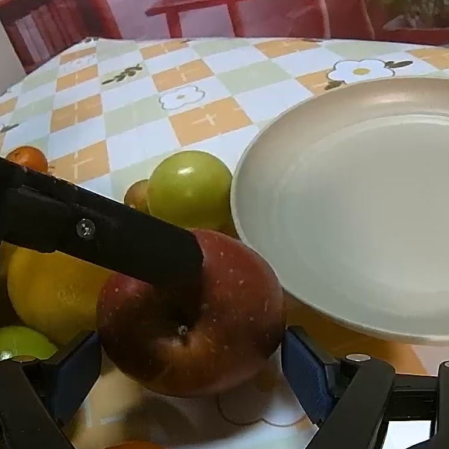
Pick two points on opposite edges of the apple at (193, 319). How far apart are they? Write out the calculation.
Real size: about 5.6 cm
Endpoints: (114, 363), (275, 276)
Apparent size = sqrt((275 - 114)^2 + (363 - 276)^2) = 183 px
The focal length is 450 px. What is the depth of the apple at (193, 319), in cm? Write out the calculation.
Depth = focal length * real size / apparent size = 450 * 5.6 / 183 = 13.8 cm
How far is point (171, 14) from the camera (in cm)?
81.9
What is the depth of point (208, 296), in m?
0.128
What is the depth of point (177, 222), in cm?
22.0
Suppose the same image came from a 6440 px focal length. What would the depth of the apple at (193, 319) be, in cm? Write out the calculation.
Depth = focal length * real size / apparent size = 6440 * 5.6 / 183 = 197.1 cm
